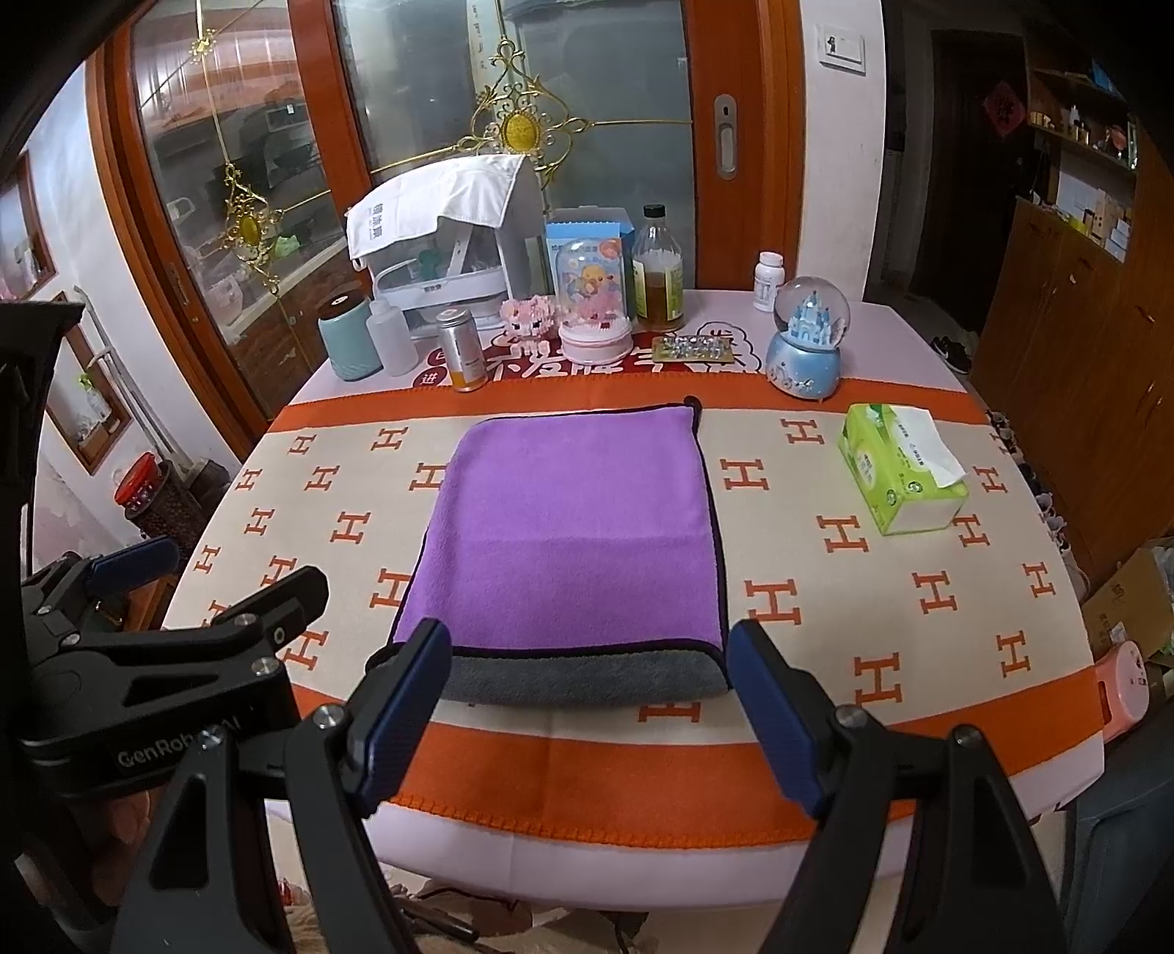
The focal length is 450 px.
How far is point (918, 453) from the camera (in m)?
0.354
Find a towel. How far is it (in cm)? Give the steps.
Pixel: (573, 544)
Edges: (410, 580), (722, 545)
Span in the image = sqrt((722 - 410)^2 + (580 - 545)^2) = 314 px
True span: about 29.1 cm
Distance from the camera = focal length * true span / span in the image = 450 * 29.1 / 314 = 41.7 cm
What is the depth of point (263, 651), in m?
0.091
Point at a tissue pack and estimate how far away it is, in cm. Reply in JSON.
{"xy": [907, 470], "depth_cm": 35.0}
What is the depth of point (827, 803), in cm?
6.1
